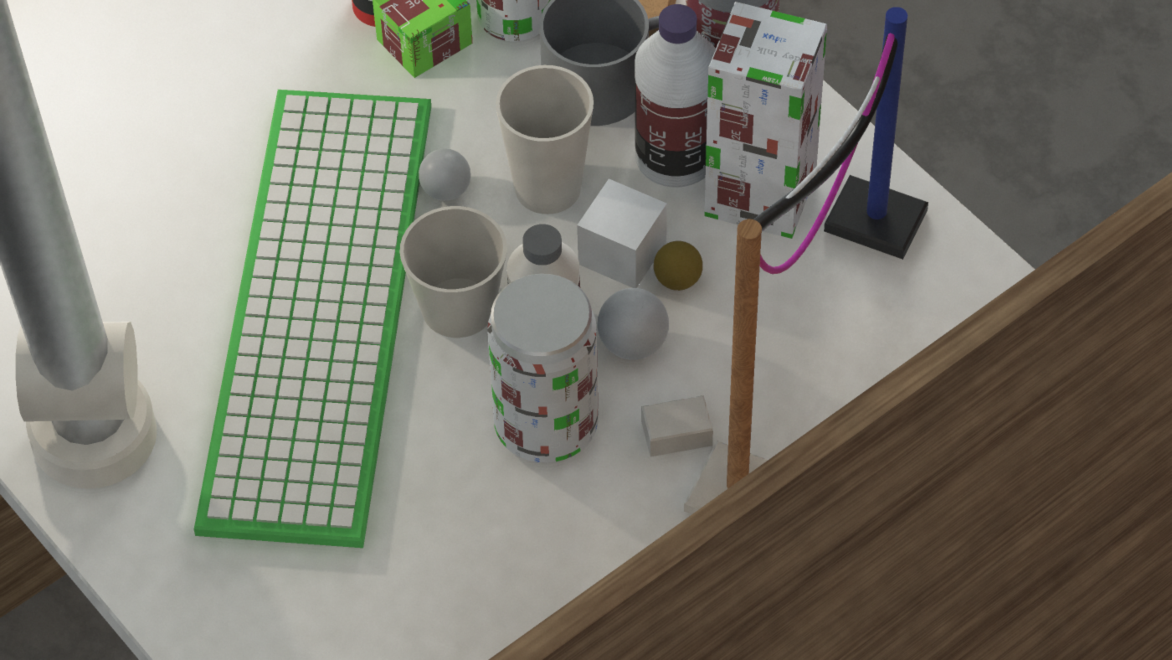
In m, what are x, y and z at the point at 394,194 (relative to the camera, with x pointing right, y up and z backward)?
(-0.157, 0.111, -2.588)

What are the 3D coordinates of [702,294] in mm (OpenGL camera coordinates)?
(94, 29, -2547)

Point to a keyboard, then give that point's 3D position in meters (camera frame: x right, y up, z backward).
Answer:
[315, 322], at (-0.216, 0.006, -2.520)

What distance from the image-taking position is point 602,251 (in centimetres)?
253.3

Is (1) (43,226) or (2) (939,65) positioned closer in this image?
(1) (43,226)

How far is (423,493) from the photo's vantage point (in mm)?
2442

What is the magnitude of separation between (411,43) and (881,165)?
1.367 ft

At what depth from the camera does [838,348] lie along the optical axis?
8.252 ft

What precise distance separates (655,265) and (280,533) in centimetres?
37.6

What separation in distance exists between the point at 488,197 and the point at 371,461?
280 millimetres

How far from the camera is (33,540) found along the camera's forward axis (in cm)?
340.5

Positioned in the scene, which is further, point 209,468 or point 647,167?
point 647,167

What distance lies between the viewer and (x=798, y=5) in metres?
3.952

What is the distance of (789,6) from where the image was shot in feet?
12.964

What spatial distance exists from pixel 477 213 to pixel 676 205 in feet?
0.624

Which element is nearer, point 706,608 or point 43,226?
point 706,608

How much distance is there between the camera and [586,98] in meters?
2.533

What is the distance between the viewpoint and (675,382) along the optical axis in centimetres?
249.8
